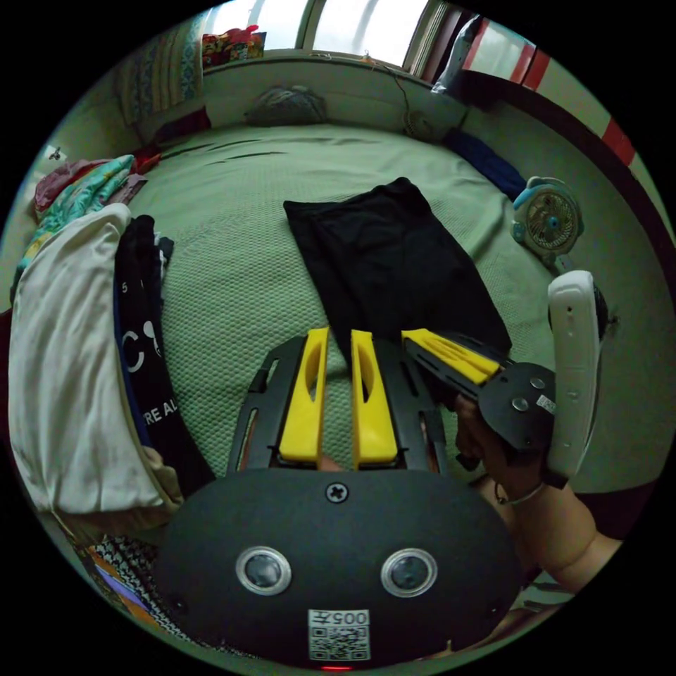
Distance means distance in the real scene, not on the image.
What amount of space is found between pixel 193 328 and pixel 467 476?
530 mm

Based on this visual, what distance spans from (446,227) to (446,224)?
0.049 ft

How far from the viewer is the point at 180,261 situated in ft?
0.955

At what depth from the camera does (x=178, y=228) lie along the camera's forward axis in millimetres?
321

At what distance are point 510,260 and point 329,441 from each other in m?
0.728

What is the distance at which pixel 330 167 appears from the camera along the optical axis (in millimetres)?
487

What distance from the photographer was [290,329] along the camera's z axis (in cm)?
28.6

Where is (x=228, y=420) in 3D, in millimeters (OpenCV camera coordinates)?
(-156, 108, 239)

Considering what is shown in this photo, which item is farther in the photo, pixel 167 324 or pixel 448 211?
pixel 448 211

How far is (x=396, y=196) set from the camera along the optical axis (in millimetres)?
399

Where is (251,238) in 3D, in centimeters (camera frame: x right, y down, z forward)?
(-17.1, -20.2, 33.0)

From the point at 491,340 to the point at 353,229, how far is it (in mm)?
359

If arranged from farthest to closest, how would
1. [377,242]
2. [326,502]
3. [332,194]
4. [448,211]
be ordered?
[448,211] > [332,194] > [377,242] > [326,502]

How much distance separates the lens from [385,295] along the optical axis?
33.3 centimetres

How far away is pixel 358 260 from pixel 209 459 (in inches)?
16.13

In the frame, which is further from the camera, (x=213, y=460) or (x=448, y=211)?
(x=448, y=211)

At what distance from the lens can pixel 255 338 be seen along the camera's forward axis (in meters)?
0.273

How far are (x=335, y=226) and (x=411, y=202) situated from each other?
0.762 feet

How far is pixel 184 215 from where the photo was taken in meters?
0.339

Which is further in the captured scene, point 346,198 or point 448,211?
point 448,211

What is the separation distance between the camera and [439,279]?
0.350 metres

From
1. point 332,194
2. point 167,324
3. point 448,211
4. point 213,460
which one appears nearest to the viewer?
point 213,460

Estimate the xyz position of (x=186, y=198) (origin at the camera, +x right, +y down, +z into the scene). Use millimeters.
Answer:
(-436, -408, 367)
